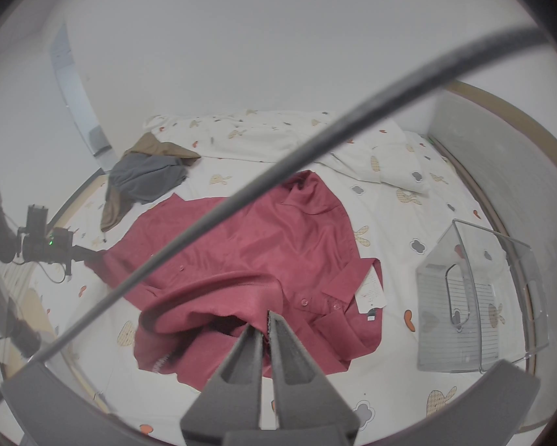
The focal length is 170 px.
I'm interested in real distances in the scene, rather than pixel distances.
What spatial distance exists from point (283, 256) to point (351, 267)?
0.136m

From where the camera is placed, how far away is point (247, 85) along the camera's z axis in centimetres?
84.9

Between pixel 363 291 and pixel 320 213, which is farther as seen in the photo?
pixel 320 213

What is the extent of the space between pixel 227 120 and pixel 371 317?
1.007m

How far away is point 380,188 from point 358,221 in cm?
18.2

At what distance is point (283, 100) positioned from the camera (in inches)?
34.87

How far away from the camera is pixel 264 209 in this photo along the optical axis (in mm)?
406

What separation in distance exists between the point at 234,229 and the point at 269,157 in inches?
14.11

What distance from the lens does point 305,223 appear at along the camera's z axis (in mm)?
377

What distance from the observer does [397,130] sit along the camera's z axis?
0.618m

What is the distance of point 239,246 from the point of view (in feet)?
1.136

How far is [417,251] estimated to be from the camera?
0.331 metres

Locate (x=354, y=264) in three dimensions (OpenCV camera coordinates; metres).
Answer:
(0.147, 0.078, 0.307)

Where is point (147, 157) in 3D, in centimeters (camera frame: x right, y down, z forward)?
(-49.7, -25.7, 52.0)

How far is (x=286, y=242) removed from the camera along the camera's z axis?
0.365 m

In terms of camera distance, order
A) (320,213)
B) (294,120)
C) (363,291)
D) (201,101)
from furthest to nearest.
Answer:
(201,101) > (294,120) > (320,213) > (363,291)

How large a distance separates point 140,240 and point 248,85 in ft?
3.321

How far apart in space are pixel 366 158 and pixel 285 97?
70.2 cm

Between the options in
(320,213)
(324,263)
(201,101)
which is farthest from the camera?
(201,101)

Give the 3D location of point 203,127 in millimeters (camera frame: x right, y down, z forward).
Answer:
(-413, -540, 826)

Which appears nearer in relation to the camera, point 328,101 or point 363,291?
point 363,291

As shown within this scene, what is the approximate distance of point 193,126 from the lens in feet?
2.826

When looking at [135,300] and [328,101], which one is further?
[328,101]
